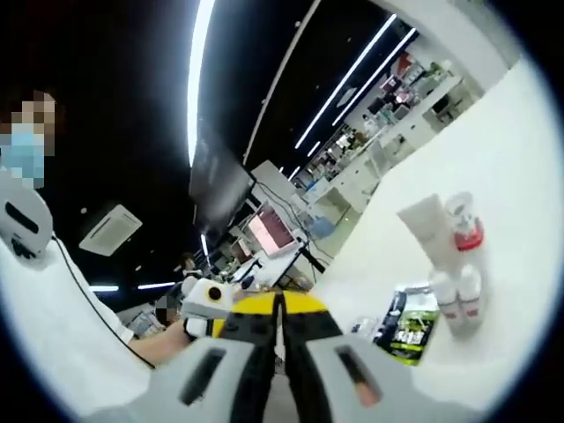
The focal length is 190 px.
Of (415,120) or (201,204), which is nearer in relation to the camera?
(201,204)

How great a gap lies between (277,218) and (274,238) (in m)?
0.134

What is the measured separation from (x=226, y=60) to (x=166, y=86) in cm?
79.0

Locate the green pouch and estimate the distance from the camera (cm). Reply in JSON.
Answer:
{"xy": [407, 322], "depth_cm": 21.0}

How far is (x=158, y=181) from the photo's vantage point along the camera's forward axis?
251.4 cm

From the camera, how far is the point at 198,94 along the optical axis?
160.7 centimetres

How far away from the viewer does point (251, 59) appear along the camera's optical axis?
1850 mm

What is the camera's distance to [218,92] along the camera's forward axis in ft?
6.768

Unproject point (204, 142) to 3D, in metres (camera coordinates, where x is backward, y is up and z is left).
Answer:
(-0.678, 0.280, 0.310)

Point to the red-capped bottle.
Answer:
[464,231]

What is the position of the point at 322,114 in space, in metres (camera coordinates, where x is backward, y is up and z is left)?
(-4.689, 2.760, -1.189)

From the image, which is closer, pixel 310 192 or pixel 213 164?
pixel 213 164

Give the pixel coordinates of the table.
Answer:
(511,176)

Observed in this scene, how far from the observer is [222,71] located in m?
1.774

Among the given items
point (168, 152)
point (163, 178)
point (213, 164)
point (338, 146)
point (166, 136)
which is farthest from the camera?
point (338, 146)

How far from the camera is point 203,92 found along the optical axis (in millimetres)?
1893

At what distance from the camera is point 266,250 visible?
1.007 metres

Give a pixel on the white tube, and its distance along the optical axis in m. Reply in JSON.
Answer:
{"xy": [426, 226], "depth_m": 0.161}

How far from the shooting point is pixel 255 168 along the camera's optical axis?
5.167 meters

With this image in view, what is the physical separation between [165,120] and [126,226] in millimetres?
1760

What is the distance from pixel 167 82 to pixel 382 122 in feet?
15.229
